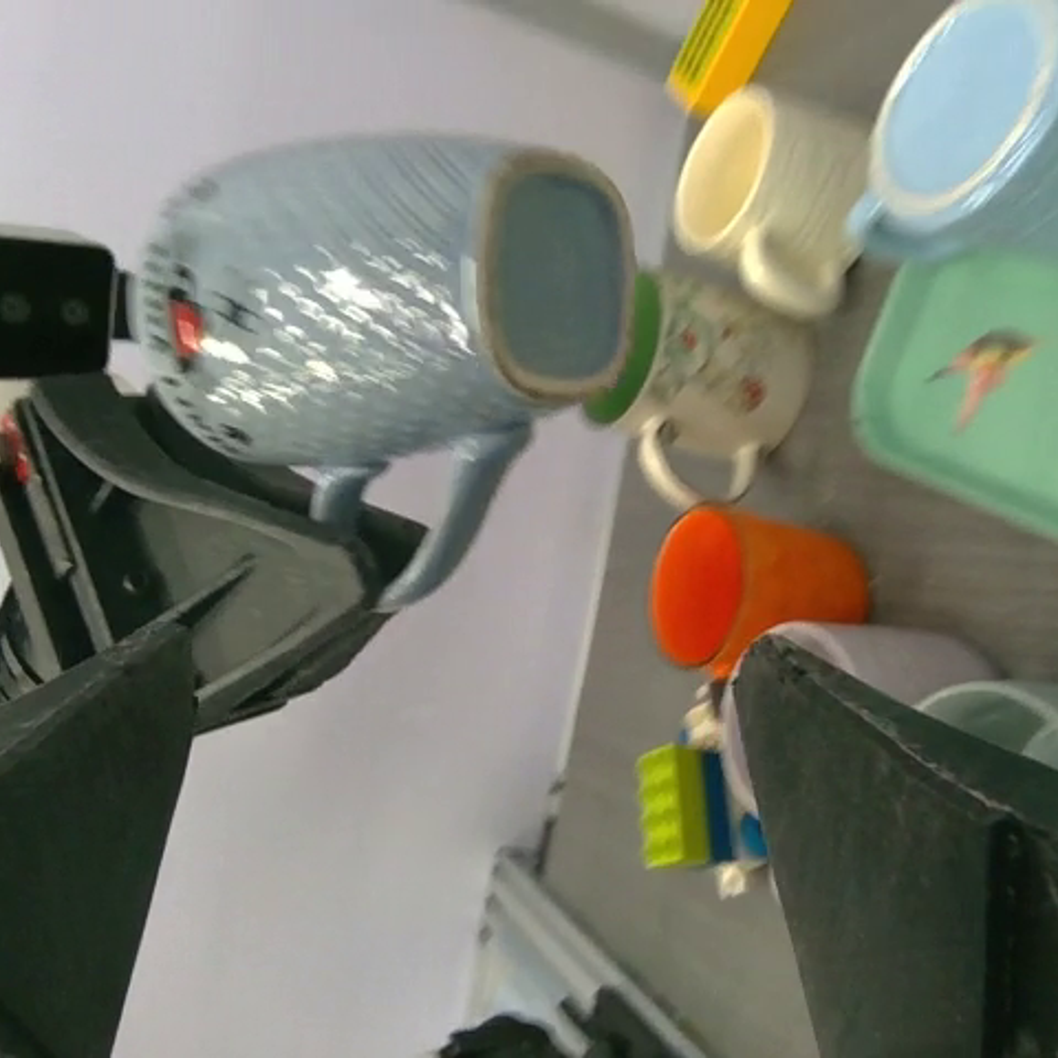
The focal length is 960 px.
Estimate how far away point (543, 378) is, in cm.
15.8
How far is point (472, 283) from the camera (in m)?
0.15
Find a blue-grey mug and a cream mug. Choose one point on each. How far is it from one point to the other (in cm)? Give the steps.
Blue-grey mug: pixel (386, 281), depth ≈ 15.6 cm
Cream mug: pixel (776, 166), depth ≈ 51.8 cm
Offset in the image plane ≈ 24.0 cm
Depth offset = 51.8 - 15.6 = 36.2 cm
Distance = √(offset in the image plane² + depth offset²) = √(24.0² + 36.2²) = 43.4 cm
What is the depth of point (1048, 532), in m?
0.40
